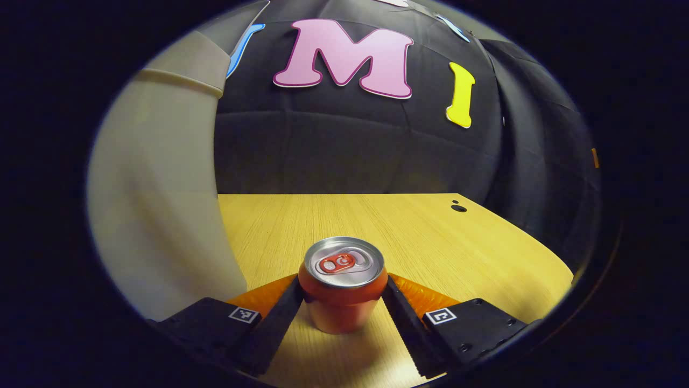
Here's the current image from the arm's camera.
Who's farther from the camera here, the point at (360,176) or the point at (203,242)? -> The point at (360,176).
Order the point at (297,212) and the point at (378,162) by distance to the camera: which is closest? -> The point at (297,212).
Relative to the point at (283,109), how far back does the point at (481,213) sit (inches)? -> 4.7 in.
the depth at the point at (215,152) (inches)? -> 14.2 in.
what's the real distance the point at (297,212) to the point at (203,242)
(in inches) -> 11.5 in.
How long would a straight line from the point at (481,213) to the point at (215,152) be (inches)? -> 34.1 in.
